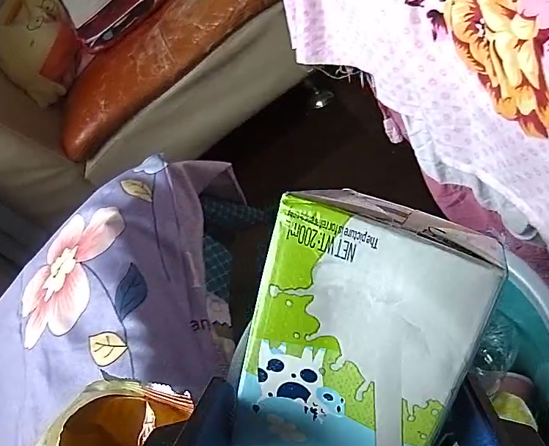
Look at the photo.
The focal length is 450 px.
1. From this vantage point, how far off is the spot at column 122, row 48? Round it.
about 1.10 metres
2. Depth estimate for the spot at column 213, row 399, please. Round it.
about 0.10 metres
3. At what distance from the camera does the spot at column 434, row 2 appear? Round it.
about 0.27 metres
4. How far off is the spot at column 152, row 329 from whoever took this picture? Round it.
about 0.32 metres
5. Tell me the distance from the viewpoint to the spot at column 263, row 391. Round it.
about 0.10 metres
6. Measure how far the spot at column 434, row 2 and the spot at column 263, row 391 are from each other. Round it.
about 0.28 metres
7. Guess how far the spot at column 318, row 115 is from the lens. Round it.
about 1.20 metres
8. how far apart the spot at column 213, row 399 and the spot at column 152, row 329
Round it.
about 0.23 metres
